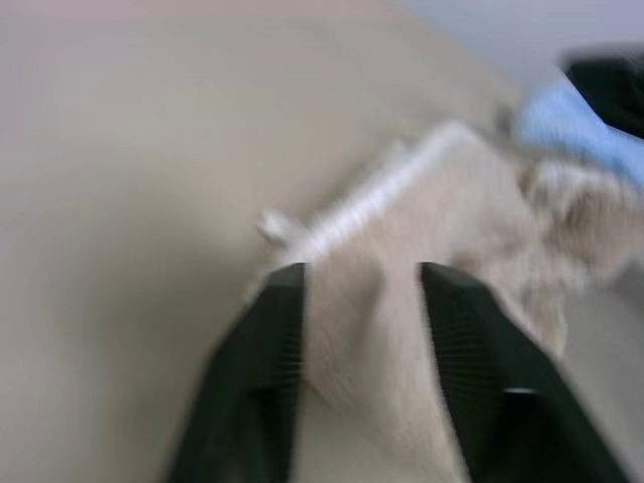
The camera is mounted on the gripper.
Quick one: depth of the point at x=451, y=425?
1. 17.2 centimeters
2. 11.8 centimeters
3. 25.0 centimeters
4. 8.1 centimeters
4.
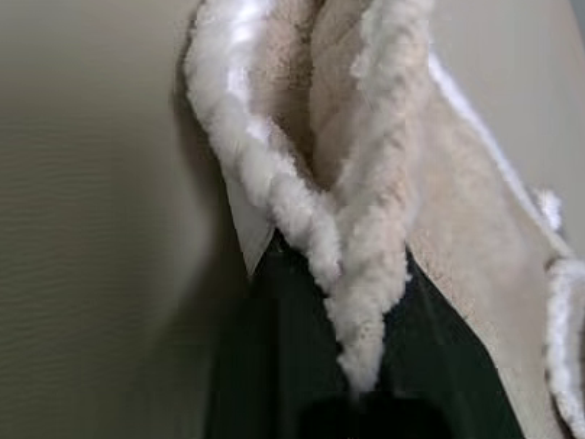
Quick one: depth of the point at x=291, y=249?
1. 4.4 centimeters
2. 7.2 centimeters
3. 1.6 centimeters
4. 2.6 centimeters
2.
